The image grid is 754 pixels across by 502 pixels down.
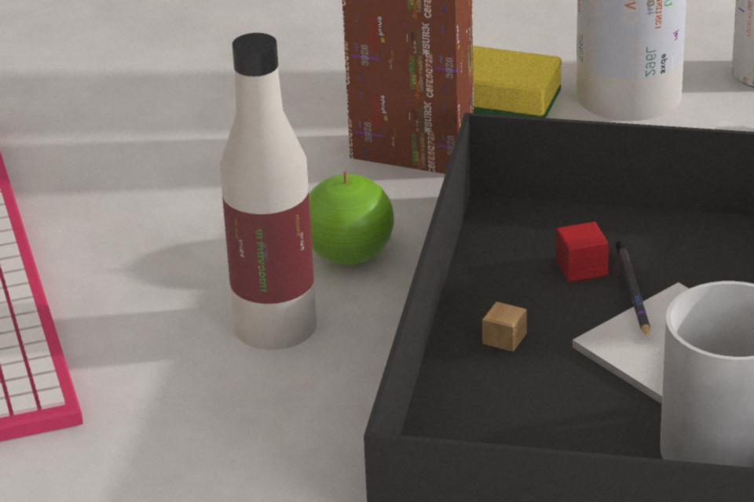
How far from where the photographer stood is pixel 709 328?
4.852ft

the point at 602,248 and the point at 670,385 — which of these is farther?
the point at 602,248

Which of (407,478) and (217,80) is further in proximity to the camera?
(217,80)

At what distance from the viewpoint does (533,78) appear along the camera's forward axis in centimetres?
184.9

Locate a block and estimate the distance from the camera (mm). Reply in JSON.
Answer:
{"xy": [582, 252], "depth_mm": 1640}

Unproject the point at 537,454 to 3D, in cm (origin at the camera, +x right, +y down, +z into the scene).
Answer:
(9.8, 12.5, 137.8)

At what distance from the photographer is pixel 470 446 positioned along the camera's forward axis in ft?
4.542

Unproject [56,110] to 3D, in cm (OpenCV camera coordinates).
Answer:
(-26.9, -11.8, 189.5)

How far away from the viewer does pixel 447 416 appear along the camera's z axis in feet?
5.007

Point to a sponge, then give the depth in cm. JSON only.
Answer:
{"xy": [514, 82], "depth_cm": 184.4}

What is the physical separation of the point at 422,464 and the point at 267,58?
0.294 metres

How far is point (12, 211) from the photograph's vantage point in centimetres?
174.0

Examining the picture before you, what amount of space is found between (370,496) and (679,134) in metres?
0.430

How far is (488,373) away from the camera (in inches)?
61.57

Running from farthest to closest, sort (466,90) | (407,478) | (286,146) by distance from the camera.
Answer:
(466,90) → (286,146) → (407,478)

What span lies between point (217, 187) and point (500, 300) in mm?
276

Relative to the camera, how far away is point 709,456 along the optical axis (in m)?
1.439

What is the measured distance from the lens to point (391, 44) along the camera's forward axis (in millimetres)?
1740

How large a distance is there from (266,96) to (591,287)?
30.0 centimetres
